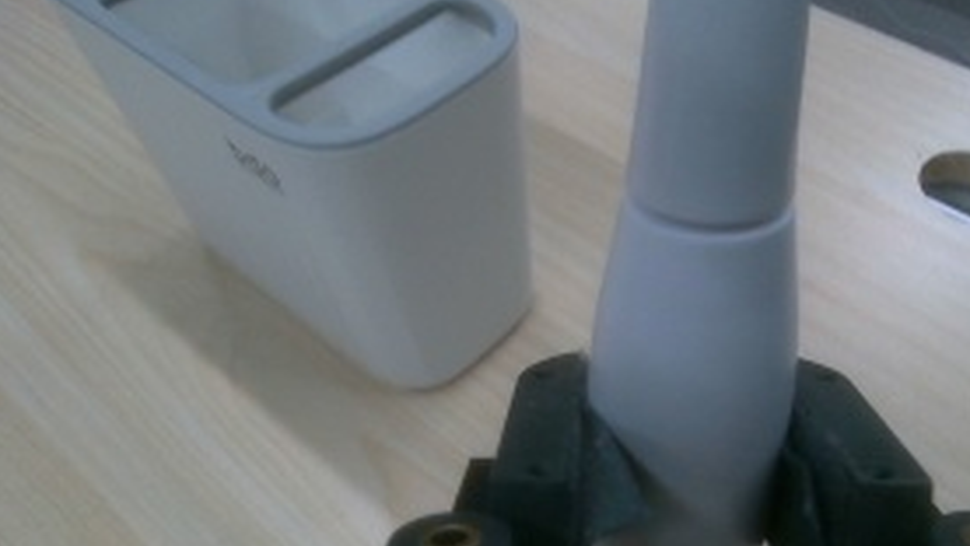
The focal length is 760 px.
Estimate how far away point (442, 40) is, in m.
0.213
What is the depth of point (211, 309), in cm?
29.4
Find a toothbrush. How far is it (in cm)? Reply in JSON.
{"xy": [702, 295], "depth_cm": 7.7}
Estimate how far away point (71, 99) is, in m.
0.367
